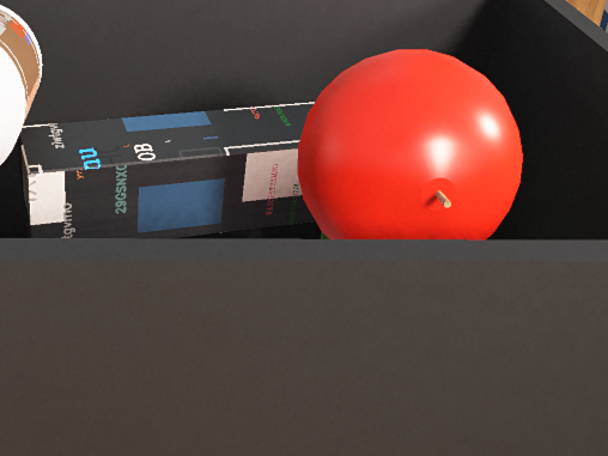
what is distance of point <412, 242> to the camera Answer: 27.0 centimetres
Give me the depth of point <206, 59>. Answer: 52.8 centimetres
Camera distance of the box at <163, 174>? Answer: 42.8 centimetres
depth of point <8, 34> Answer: 40.4 centimetres
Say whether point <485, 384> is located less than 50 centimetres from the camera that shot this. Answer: yes
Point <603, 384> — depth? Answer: 29.3 centimetres
